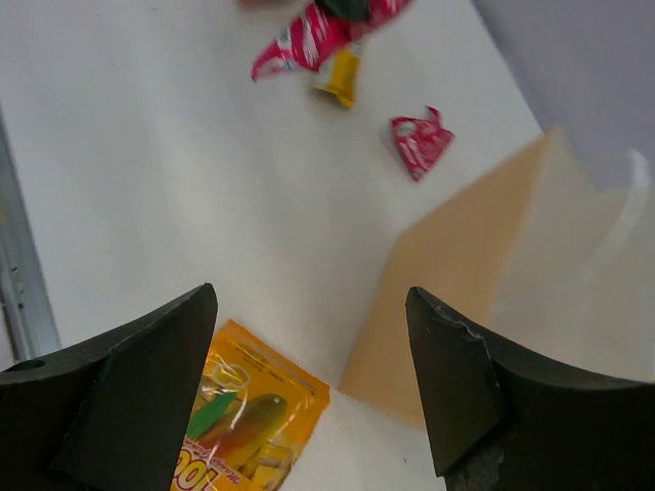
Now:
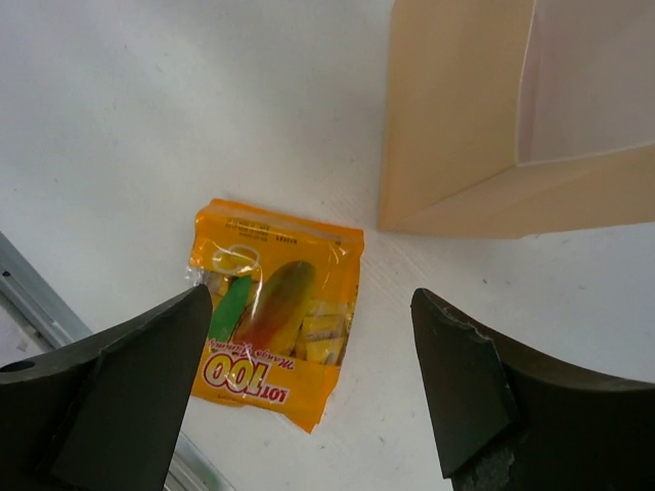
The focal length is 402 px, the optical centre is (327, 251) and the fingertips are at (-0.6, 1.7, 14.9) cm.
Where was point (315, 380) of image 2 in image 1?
out of view
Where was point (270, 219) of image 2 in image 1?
[266, 353]
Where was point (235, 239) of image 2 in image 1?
[238, 361]
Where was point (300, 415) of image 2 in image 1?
out of view
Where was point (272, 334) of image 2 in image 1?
[233, 447]
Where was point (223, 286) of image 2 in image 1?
[211, 394]
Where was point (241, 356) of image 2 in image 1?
[199, 457]
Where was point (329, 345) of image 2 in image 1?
[273, 473]
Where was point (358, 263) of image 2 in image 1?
[319, 414]
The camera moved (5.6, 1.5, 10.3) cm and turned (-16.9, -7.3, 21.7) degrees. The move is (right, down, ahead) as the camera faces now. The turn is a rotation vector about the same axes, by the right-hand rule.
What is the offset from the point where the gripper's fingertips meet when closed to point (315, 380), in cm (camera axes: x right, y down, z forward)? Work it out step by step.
Same point in image 1: out of view, so can't triangulate
Depth ≈ 30.8 cm
Right of the camera = (x - centre x) * depth / focal length = (315 - 327) * 30.8 / 402 = -0.9 cm
Down from the camera = (y - centre y) * depth / focal length = (380 - 251) * 30.8 / 402 = 9.9 cm
Offset = (right, down, depth) - fingertips = (-0.9, 9.9, 30.8) - (-0.6, 1.7, 14.9) = (-0.3, 8.2, 15.9) cm
Would closing now pinch that exact spot? no
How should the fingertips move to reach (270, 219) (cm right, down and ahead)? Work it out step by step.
Same point in image 1: (266, 353)
Lens distortion: small
Corrected for the turn = (266, 353) rotated by (16.9, 7.3, -21.7) degrees = (336, 240)
Disparity in x = 336 - 270 = 66 px
Pixels from centre = 336 - 327 = 9 px
Depth = (focal length * move right - pixels from centre * move ahead) / disparity = (402 * 5.6 - 9 * 10.3) / 66 = (2251.2 - 92.7) / 66 = 2158.5 / 66 = 32.7 cm
Right of the camera = (x - centre x) * depth / focal length = (270 - 327) * 32.7 / 402 = -4.6 cm
Down from the camera = (y - centre y) * depth / focal length = (219 - 251) * 32.7 / 402 = -2.6 cm
Offset = (right, down, depth) - fingertips = (-4.6, -2.6, 32.7) - (-0.6, 1.7, 14.9) = (-4.0, -4.3, 17.8) cm
Would closing now pinch that exact spot? no
